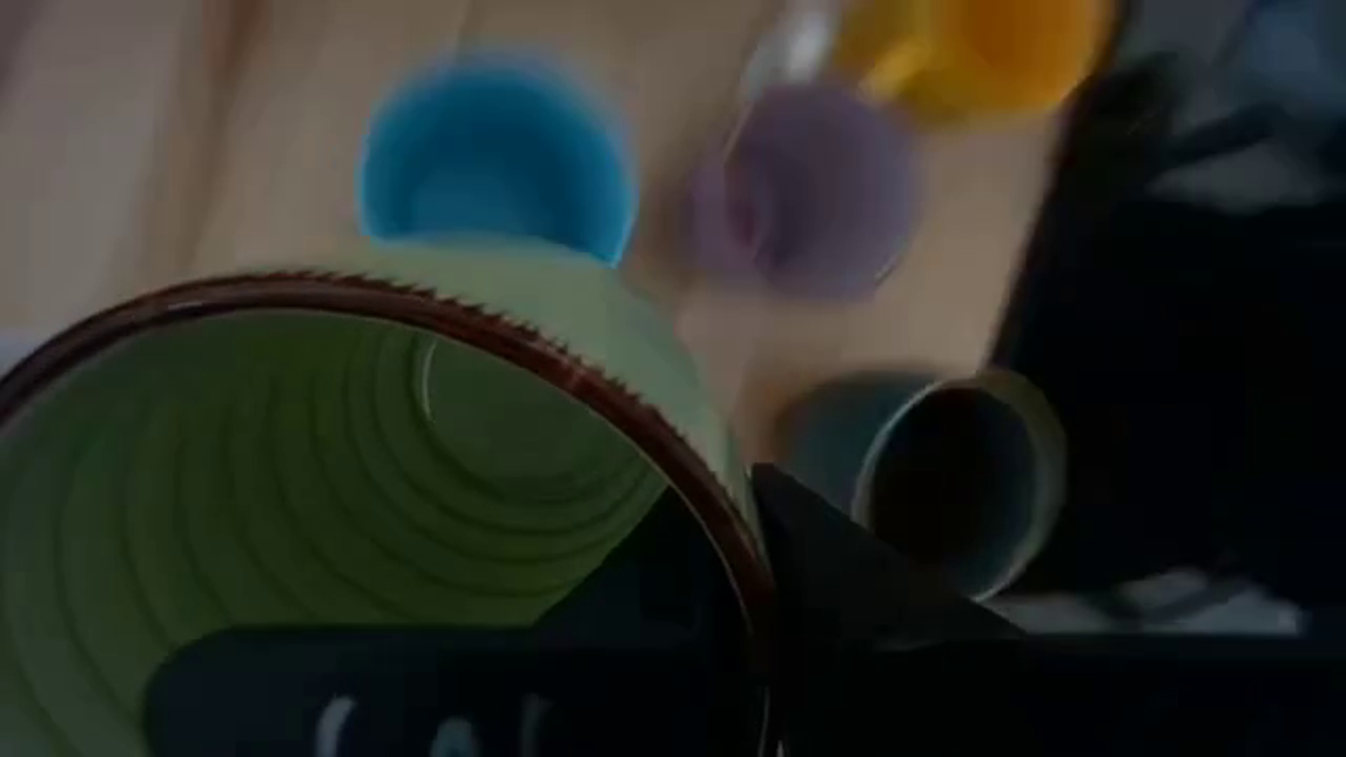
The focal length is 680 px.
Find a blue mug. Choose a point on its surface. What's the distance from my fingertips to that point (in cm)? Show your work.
Where the fingertips would meet: at (741, 503), depth ≈ 11.0 cm
Blue mug: at (493, 160), depth ≈ 25.0 cm
Forward = object depth - fingertip depth = 25.0 - 11.0 = 14.0 cm
Right of the fingertips ≈ -7.8 cm
Down from the fingertips ≈ -10.2 cm
Straight-line distance = √(forward² + right² + down²) = √(14.0² + (-7.8)² + (-10.2)²) = 19.0 cm
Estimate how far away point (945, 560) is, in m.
0.32
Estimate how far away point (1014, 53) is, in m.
0.33
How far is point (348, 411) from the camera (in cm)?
13.6
